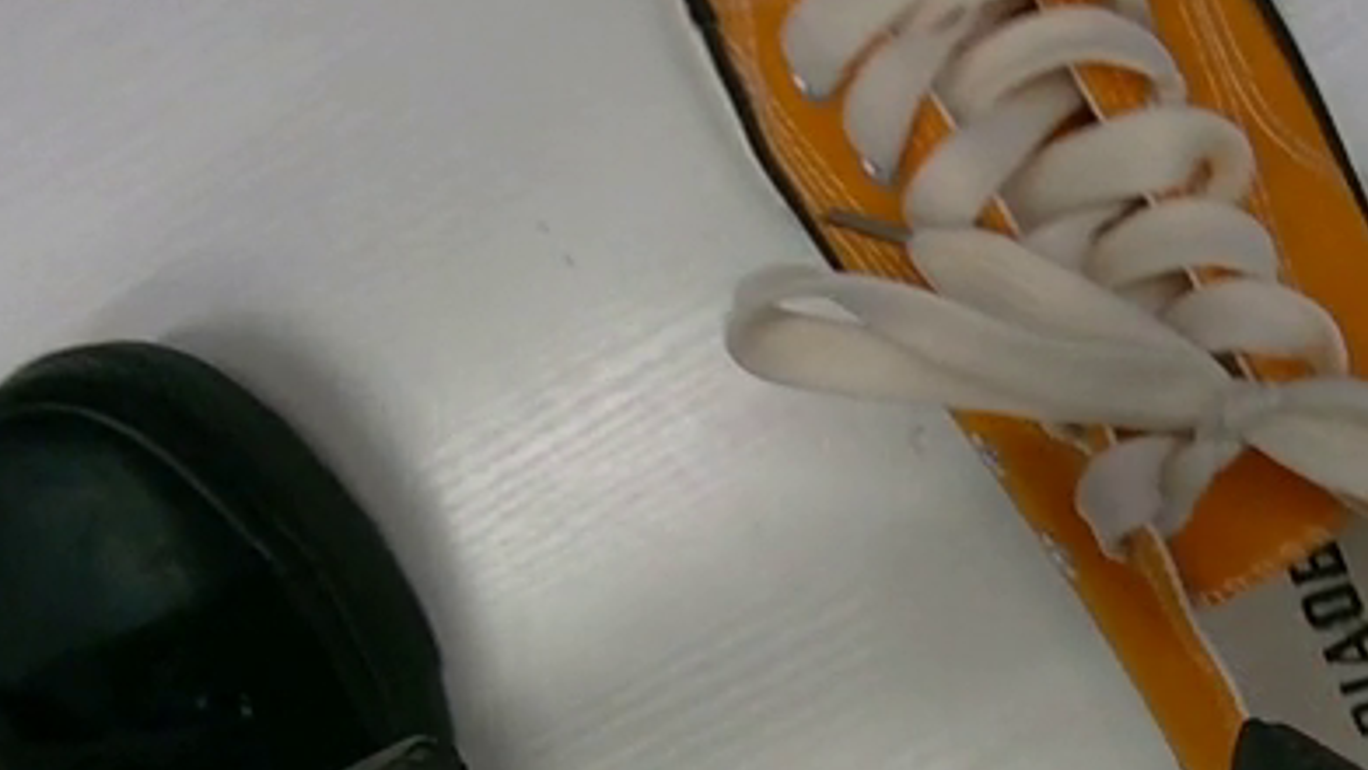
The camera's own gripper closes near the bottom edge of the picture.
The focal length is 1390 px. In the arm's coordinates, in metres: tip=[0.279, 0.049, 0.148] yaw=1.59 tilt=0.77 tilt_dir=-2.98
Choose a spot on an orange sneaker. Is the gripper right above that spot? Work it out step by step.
Orange sneaker: pixel (1012, 71)
Where the gripper would land: (954, 617)
Gap right in the image ≈ 0.016 m
Gap up in the image ≈ 0.085 m
Image right, in the arm's axes = (cos(yaw), sin(yaw)) = (cos(1.59), sin(1.59)) = (-0.019, 1.000)
Image up, in the arm's axes = (-sin(yaw), cos(yaw)) = (-1.000, -0.019)
Move = gap right × image right + gap up × image up = 0.016 × (-0.019, 1.000) + 0.085 × (-1.000, -0.019) = (-0.085, 0.014) m
Goal = tip + move = (0.279, 0.049) + (-0.085, 0.014) = (0.194, 0.063) m
Distance to move = √((-0.085)² + 0.014²) = 0.086 m
Lined up (within 0.02 m)? 0.086 ≥ 0.02, so no
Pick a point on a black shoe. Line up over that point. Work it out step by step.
Black shoe: pixel (190, 628)
Where the gripper would land: (954, 617)
Gap right in the image ≈ -0.129 m
Gap up in the image ≈ 0.004 m
Image right, in the arm's axes = (cos(yaw), sin(yaw)) = (cos(1.59), sin(1.59)) = (-0.019, 1.000)
Image up, in the arm's axes = (-sin(yaw), cos(yaw)) = (-1.000, -0.019)
Move = gap right × image right + gap up × image up = -0.129 × (-0.019, 1.000) + 0.004 × (-1.000, -0.019) = (-0.002, -0.129) m
Goal = tip + move = (0.279, 0.049) + (-0.002, -0.129) = (0.277, -0.080) m
Distance to move = √((-0.002)² + (-0.129)²) = 0.129 m
Lined up to begin with (within 0.02 m)? 0.129 ≥ 0.02, so no
